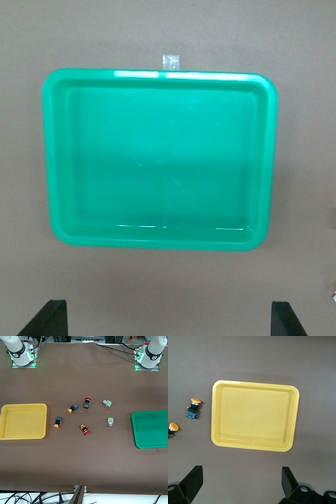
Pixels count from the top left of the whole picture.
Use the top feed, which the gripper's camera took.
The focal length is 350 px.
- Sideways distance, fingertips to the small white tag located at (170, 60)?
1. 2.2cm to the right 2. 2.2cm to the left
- 2
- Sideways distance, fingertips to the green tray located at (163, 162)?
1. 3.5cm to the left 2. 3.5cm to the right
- 1
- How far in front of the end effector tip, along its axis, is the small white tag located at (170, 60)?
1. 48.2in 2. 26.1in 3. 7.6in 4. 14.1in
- 4
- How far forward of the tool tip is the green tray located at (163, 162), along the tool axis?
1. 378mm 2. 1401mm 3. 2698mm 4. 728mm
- 1
